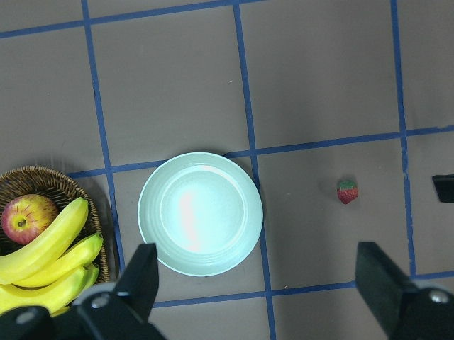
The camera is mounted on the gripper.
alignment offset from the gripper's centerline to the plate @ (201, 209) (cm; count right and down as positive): [-7, 10]
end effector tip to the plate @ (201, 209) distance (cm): 38
